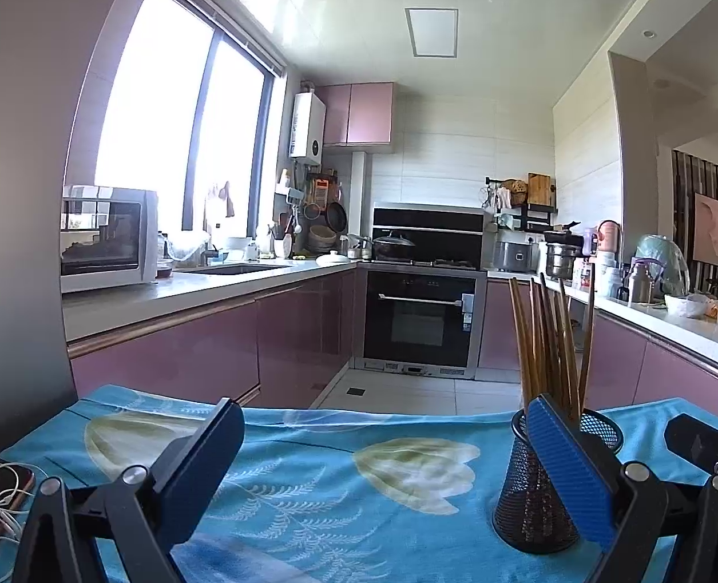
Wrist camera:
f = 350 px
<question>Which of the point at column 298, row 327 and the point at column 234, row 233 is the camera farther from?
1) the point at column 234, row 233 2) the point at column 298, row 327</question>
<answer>1) the point at column 234, row 233</answer>
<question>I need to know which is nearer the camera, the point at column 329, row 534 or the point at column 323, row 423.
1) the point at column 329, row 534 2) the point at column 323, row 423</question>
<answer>1) the point at column 329, row 534</answer>
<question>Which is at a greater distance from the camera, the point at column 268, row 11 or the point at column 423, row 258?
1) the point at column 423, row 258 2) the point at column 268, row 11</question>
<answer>1) the point at column 423, row 258</answer>
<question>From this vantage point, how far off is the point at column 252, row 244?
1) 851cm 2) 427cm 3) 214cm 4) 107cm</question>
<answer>3) 214cm</answer>
